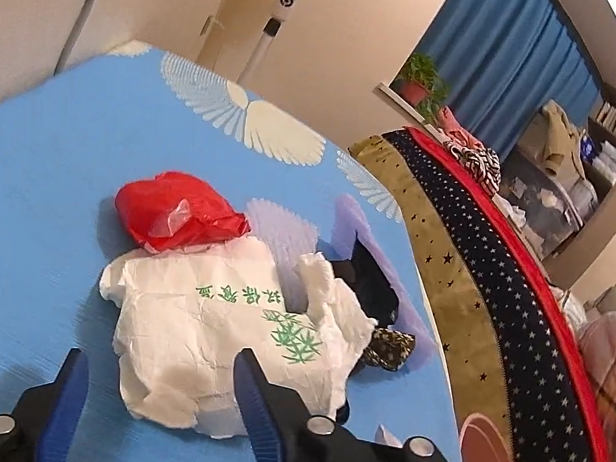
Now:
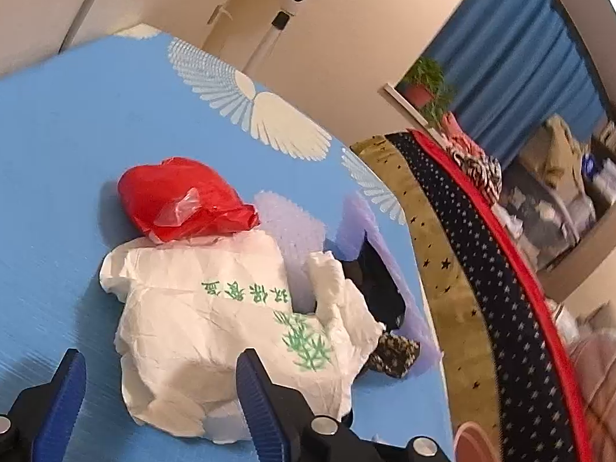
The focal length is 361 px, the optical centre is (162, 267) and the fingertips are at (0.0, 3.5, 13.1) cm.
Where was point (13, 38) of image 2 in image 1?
[9, 64]
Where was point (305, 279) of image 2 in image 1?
[297, 279]
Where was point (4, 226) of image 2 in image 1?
[9, 242]
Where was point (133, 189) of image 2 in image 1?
[128, 204]
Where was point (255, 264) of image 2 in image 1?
[247, 268]
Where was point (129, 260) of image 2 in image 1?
[126, 269]
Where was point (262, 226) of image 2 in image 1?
[253, 232]
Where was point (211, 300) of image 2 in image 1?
[202, 302]
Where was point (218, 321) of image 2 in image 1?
[208, 321]
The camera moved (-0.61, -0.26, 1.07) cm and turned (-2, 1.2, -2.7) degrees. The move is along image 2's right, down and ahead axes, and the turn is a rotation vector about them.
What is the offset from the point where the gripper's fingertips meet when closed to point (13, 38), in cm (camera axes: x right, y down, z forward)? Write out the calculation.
Same point in image 1: (9, 64)
Lens distortion: too large to triangulate
Depth by eye ≈ 21.4 cm
Right of the camera ≈ -11.3 cm
Down from the camera ≈ -17.2 cm
Offset = (right, down, depth) − fingertips = (-11.3, -17.2, 21.4) − (0.0, 3.5, 13.1) = (-11.3, -20.7, 8.3) cm
Would the fingertips close on that exact spot? no
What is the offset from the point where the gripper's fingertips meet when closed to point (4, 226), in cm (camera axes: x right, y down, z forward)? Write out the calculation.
Same point in image 1: (9, 242)
Lens distortion: small
Corrected for the turn = (9, 242) rotated by (2, -1.2, 2.7) degrees = (1, 222)
Shift in y = 222 − 226 = -4 px, too small to triangulate
Depth by eye ≈ 15.8 cm
Right of the camera ≈ -7.4 cm
Down from the camera ≈ -1.9 cm
Offset = (right, down, depth) − fingertips = (-7.4, -1.9, 15.8) − (0.0, 3.5, 13.1) = (-7.4, -5.4, 2.7) cm
Would the fingertips close on that exact spot? no
